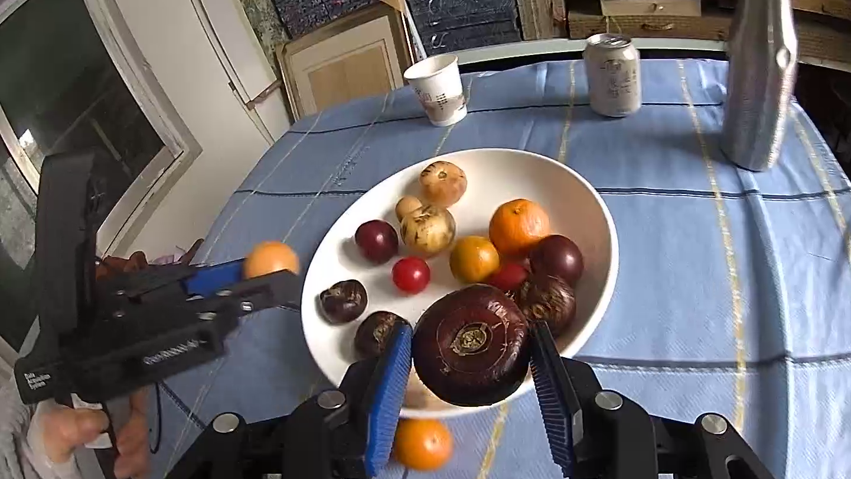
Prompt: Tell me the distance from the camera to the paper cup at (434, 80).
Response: Approximately 42.4 cm.

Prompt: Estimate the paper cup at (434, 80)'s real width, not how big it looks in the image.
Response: 5.9 cm

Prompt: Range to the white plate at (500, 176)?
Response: 34.4 cm from the camera.

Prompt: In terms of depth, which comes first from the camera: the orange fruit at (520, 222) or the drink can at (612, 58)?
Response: The nearer one is the orange fruit.

